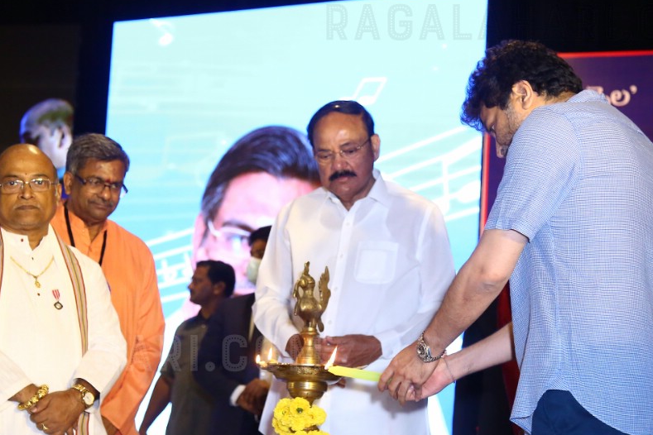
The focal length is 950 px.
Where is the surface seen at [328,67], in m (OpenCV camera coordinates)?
(0.01, -0.88, 5.54)

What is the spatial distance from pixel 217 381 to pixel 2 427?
2.11 meters

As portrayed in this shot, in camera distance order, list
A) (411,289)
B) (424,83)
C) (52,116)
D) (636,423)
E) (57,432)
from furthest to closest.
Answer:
(52,116), (424,83), (411,289), (57,432), (636,423)

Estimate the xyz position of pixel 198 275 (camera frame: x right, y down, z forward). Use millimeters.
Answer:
(-732, 333, 5408)

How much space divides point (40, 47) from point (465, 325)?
4934mm

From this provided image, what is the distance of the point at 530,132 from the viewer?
88.2 inches

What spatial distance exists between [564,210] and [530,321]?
0.28 metres

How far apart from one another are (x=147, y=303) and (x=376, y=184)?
121cm

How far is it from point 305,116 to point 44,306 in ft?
9.01

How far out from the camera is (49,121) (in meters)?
6.41

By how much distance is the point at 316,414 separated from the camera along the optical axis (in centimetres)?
245

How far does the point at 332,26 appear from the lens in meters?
5.60

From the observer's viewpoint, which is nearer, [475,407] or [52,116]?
[475,407]

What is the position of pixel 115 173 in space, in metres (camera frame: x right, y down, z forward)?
(-0.93, -0.19, 4.17)

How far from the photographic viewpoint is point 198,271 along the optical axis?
5405mm

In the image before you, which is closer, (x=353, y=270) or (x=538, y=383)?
(x=538, y=383)

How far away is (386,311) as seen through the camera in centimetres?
344

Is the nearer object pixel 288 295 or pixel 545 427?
pixel 545 427

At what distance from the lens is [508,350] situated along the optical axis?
107 inches

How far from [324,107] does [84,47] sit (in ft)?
10.9

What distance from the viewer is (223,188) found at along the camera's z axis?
5657 mm

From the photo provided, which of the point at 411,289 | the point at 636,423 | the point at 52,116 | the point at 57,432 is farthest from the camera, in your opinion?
the point at 52,116

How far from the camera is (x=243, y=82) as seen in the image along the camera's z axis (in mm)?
5735
